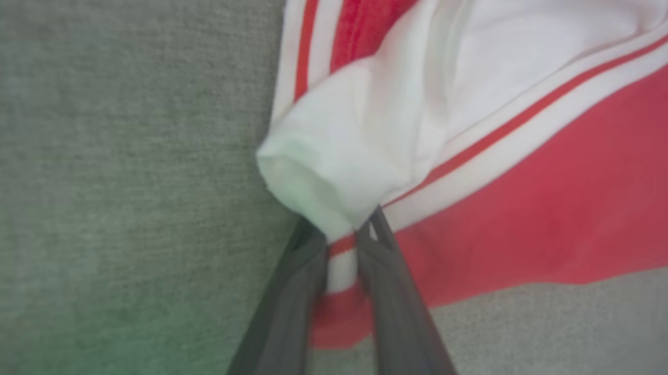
Which is nearer to us in this shot, pixel <582, 372> or pixel <163, 213>?

pixel <163, 213>

Along the viewing direction, how far away is pixel <341, 27> (mm)? Roughly is fine.

83

how far away is pixel <28, 3> from the camera in this shot
Give it in mm. Roughly is fine.

68

Distance, pixel <28, 3> to pixel <163, 213> (mm)? Roughly is fine.

54

need distance pixel <201, 103> to pixel <346, 255>
Give it in mm. Roughly is fine.

52

Depth reading at pixel <201, 103> (mm)? Roughly is fine.

79

Give me the range from the camera to pixel <534, 43>. Give it in mm. Roughly is fine.

96

